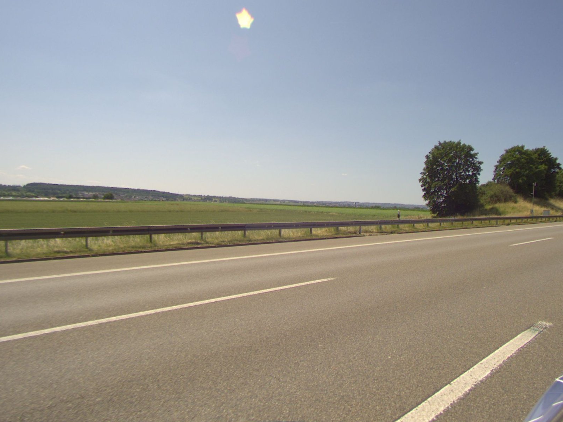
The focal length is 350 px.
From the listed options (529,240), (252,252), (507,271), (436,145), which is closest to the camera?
(507,271)

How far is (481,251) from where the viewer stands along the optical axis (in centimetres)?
1217

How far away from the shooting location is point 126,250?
36.8 ft

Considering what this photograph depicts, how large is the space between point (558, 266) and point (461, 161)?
175 ft

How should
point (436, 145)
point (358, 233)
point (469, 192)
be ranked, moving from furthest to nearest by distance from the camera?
point (436, 145), point (469, 192), point (358, 233)

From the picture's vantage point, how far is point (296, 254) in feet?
36.4

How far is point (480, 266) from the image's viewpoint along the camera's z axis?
29.5 feet

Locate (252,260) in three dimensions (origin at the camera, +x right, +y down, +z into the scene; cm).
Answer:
(-81, 135, 1000)

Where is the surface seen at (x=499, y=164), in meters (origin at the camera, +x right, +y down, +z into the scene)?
(44.09, -8.97, 69.73)

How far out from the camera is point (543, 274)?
797cm

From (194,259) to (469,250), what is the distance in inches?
373

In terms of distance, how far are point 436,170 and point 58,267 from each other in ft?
200

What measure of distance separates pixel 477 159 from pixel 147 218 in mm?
52741

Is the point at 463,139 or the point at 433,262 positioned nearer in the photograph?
the point at 433,262

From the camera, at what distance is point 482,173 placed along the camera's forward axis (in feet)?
188

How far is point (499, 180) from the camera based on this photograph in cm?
6980

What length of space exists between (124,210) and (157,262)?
5998cm

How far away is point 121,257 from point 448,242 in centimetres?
1320

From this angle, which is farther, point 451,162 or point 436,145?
point 436,145

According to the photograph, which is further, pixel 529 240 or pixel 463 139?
pixel 463 139

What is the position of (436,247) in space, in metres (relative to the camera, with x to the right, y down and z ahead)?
(5.92, 1.35, 13.23)

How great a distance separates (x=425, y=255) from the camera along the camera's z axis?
11.0 meters

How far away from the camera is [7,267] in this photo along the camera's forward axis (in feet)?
28.5
